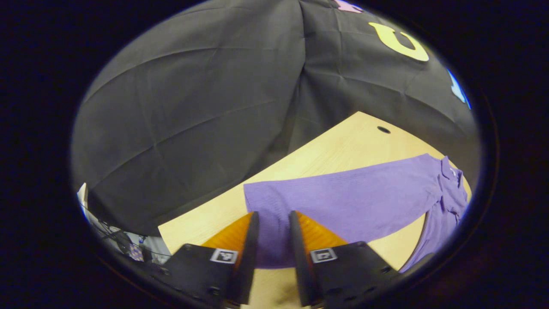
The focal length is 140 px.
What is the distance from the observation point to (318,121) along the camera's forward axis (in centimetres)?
88.3

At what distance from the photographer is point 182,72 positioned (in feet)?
1.239

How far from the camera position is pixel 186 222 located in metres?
0.142

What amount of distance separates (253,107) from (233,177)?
0.496m

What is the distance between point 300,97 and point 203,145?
0.719 metres

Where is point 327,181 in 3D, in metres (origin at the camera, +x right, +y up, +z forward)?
(0.081, -0.041, 0.195)

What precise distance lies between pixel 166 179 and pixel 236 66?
2.418 feet

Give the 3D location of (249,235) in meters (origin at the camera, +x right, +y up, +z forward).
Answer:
(-0.021, -0.073, 0.096)

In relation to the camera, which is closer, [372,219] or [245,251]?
[245,251]

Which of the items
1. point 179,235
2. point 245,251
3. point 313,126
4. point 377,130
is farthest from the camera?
point 313,126

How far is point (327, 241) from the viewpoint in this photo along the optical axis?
8.2 cm

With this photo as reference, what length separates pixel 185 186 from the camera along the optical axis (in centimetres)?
64.0

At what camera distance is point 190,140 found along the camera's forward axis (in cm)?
56.1

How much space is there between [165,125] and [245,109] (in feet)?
1.385

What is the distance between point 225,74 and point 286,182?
0.633 meters

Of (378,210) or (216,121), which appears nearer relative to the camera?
(378,210)

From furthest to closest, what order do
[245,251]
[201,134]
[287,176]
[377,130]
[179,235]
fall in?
1. [201,134]
2. [377,130]
3. [287,176]
4. [179,235]
5. [245,251]

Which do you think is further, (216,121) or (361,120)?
(216,121)

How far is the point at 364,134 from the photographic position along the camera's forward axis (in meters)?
0.342

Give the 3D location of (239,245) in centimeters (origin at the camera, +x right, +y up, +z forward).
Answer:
(-2.6, -7.4, 8.0)

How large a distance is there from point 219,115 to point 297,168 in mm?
547

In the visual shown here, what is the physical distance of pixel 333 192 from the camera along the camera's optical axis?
0.582 ft

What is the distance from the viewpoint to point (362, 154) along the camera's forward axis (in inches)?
10.28
